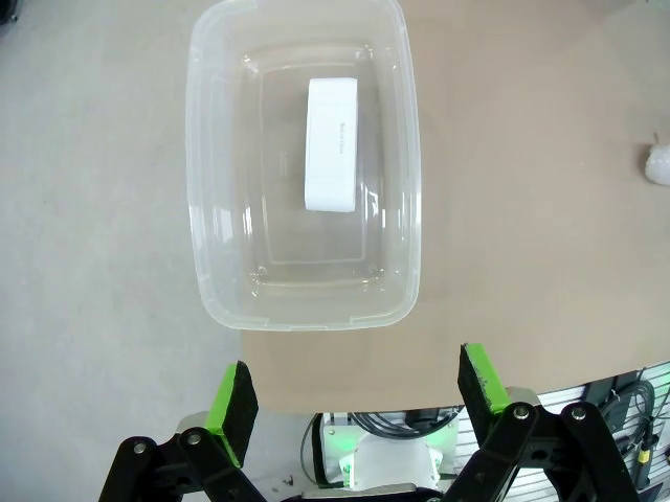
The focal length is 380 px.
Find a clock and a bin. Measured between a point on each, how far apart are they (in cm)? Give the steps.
Clock: at (332, 144), depth ≈ 35.1 cm
Bin: at (305, 317), depth ≈ 36.5 cm
Gap across the image ≈ 16.8 cm
Depth gap = 36.5 − 35.1 = 1.4 cm
Straight-line distance = √(gap across the image² + depth gap²) = √(16.8² + 1.4²) = 16.9 cm
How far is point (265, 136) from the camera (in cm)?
42.4
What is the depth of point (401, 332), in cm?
45.1
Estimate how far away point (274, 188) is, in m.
0.433
